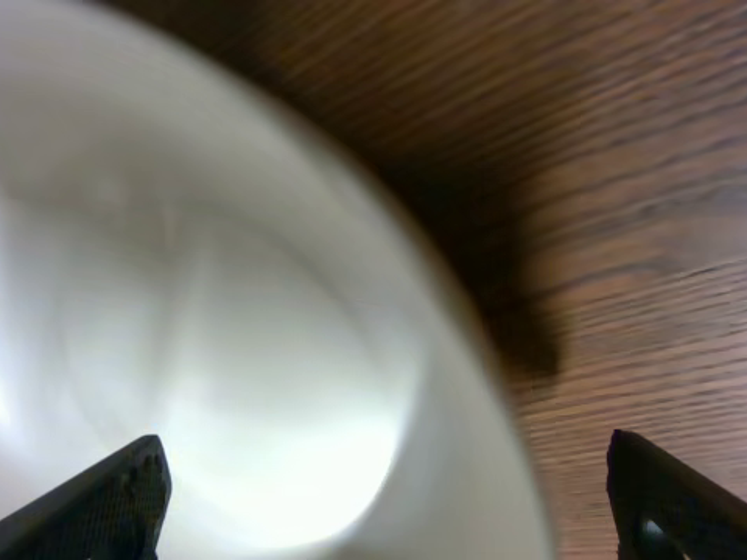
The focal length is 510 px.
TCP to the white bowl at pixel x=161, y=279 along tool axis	2.0 inches
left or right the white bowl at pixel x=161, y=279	left
